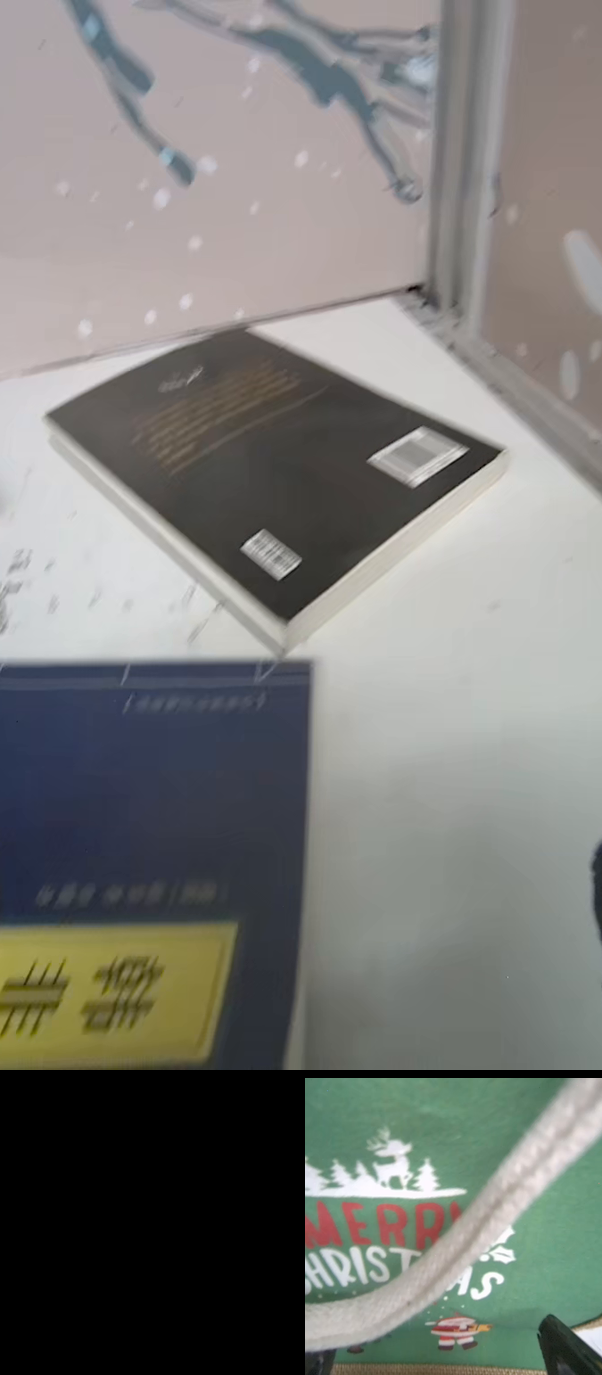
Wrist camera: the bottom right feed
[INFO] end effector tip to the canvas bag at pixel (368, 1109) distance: 0.09 metres
